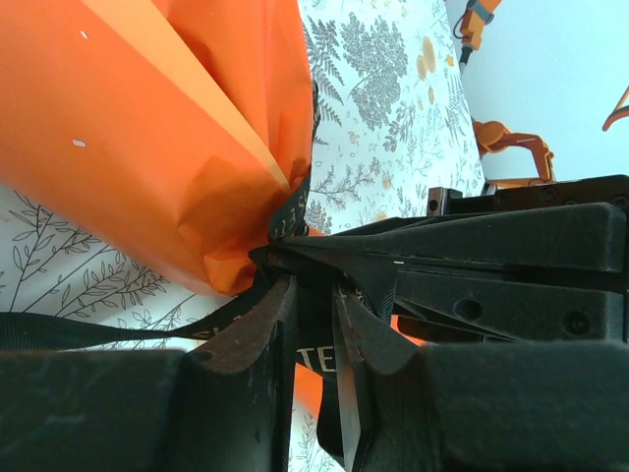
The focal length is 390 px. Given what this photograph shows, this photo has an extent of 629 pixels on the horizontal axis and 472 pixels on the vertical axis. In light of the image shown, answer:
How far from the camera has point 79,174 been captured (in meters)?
0.12

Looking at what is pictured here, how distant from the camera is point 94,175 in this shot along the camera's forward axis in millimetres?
122

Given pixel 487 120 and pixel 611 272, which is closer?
pixel 611 272

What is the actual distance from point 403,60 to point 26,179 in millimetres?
409

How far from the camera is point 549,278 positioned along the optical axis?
0.13 meters

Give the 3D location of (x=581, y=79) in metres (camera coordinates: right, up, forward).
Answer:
(0.420, 0.245, 0.592)

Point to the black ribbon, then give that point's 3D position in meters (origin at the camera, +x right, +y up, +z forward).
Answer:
[79, 329], at (-0.095, -0.038, 0.157)

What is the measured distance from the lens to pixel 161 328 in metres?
0.19

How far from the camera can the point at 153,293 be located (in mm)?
185

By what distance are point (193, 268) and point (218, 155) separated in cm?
4.5

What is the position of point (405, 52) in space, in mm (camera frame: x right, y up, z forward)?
(108, 211, 437)

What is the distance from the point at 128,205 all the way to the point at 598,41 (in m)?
0.70

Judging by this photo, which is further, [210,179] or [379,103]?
[379,103]

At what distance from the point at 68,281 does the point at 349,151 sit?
0.24m

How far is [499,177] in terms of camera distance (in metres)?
0.74

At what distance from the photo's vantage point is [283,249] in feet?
0.51

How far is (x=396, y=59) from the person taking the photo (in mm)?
419

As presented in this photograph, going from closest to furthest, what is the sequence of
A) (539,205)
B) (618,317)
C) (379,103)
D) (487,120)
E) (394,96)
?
(618,317) < (539,205) < (379,103) < (394,96) < (487,120)
